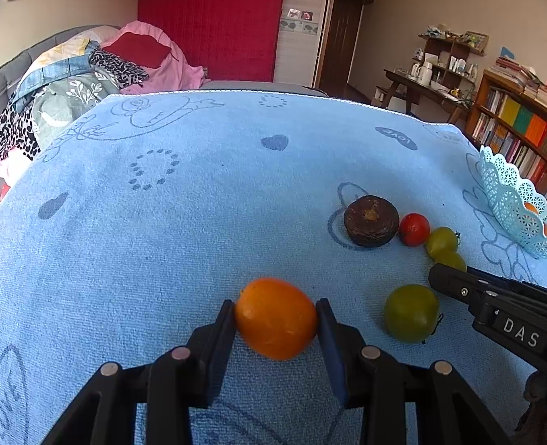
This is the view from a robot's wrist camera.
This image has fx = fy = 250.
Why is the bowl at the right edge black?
The bowl at the right edge isn't black; it's light blue.

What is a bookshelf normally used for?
Storing books

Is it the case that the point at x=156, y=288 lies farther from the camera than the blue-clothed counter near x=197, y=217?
no

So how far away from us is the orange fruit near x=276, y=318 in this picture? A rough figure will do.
The depth is 10 cm.

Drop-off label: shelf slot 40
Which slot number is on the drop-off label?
The drop-off label says slot 40.

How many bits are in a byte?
Eight

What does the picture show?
A black gripper is at a round orange fruit on a cloth-covered table, with other small round items, a bowl and shelves of books further back.

